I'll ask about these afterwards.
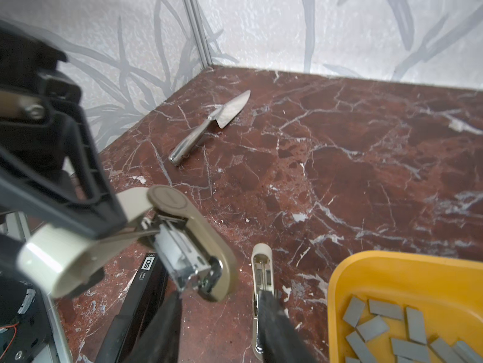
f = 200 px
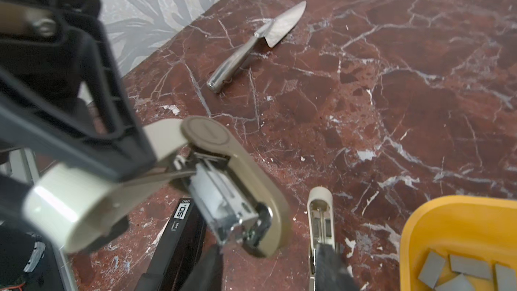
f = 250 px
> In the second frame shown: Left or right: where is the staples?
right
